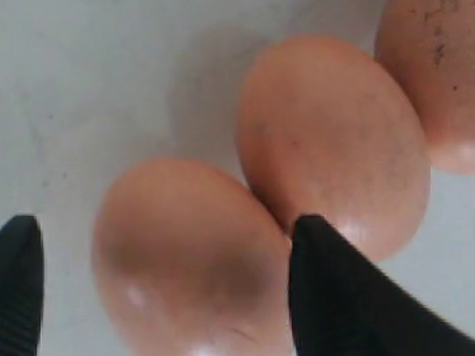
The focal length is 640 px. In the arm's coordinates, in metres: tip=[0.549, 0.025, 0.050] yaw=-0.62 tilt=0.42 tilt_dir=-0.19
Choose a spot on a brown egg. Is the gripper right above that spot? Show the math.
Brown egg: pixel (331, 147)
Where the gripper would land: (157, 240)
Gap right in the image ≈ 0.038 m
Gap up in the image ≈ 0.016 m
Image right, in the arm's axes = (cos(yaw), sin(yaw)) = (cos(-0.62), sin(-0.62)) = (0.814, -0.581)
Image up, in the arm's axes = (-sin(yaw), cos(yaw)) = (0.581, 0.814)
Move = gap right · image right + gap up · image up = 0.038 · (0.814, -0.581) + 0.016 · (0.581, 0.814) = (0.040, -0.009) m
Target = tip + move = (0.549, 0.025) + (0.040, -0.009) = (0.589, 0.016) m
Distance to move = √(0.040² + (-0.009)²) = 0.041 m
Lined up (within 0.02 m)? 0.041 ≥ 0.02, so no
